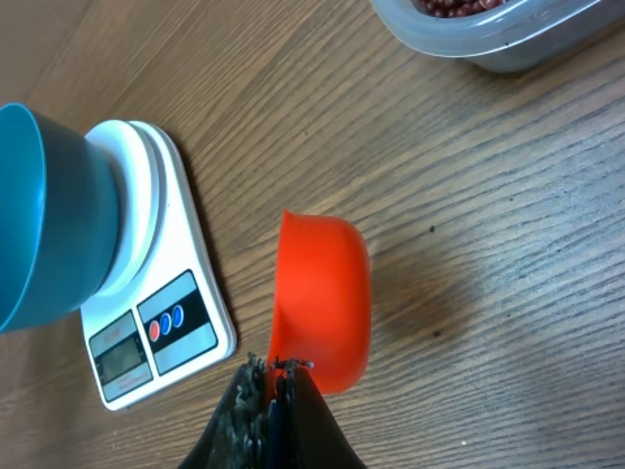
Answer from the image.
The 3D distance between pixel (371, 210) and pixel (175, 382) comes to 18.4 cm.
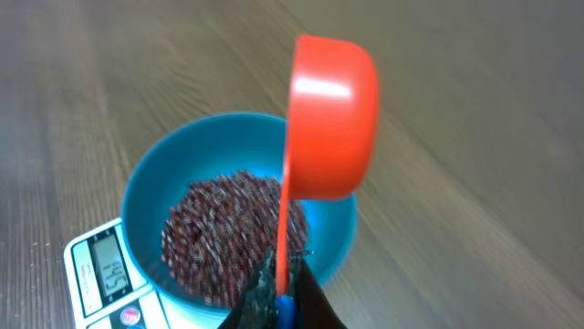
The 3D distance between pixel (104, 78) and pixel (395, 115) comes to 43.7 cm.
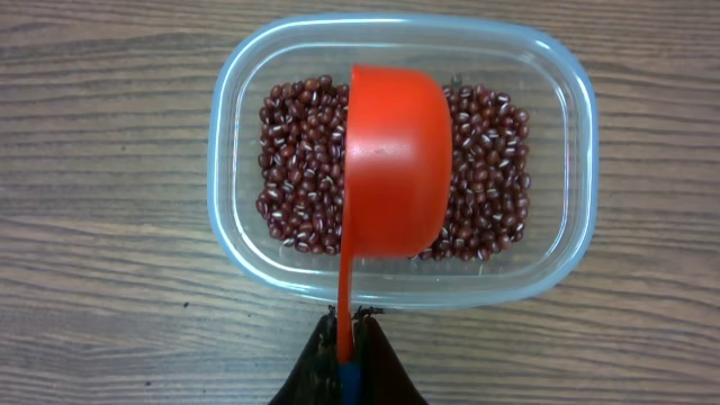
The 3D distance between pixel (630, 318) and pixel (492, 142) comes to 14.3 cm.
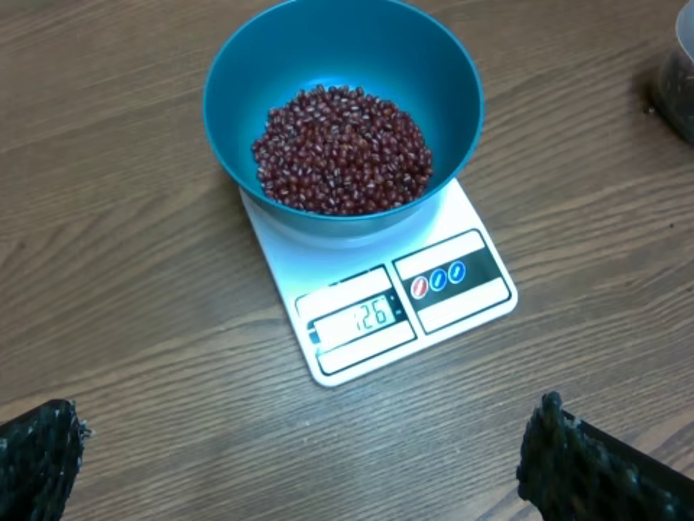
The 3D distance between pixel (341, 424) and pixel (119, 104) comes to 32.6 cm.
